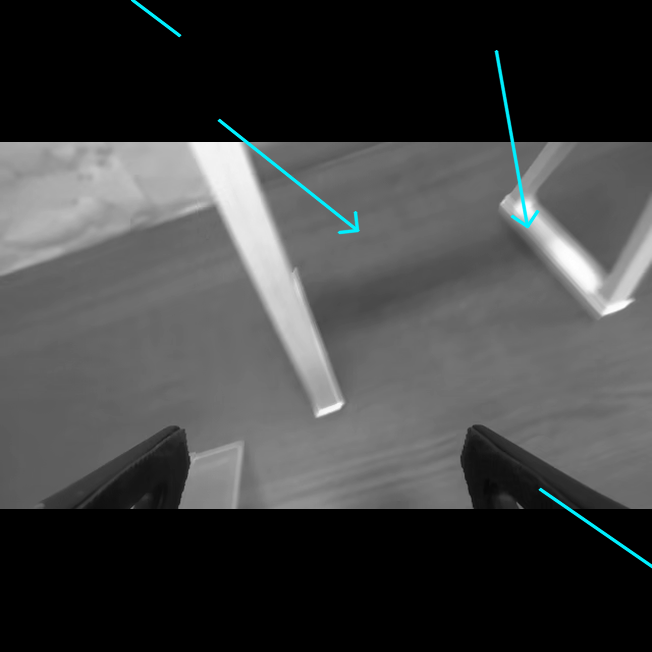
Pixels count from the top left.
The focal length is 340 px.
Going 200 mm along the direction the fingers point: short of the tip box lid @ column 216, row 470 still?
No
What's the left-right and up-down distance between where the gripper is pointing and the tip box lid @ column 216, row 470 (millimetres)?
102 mm to the left and 188 mm down
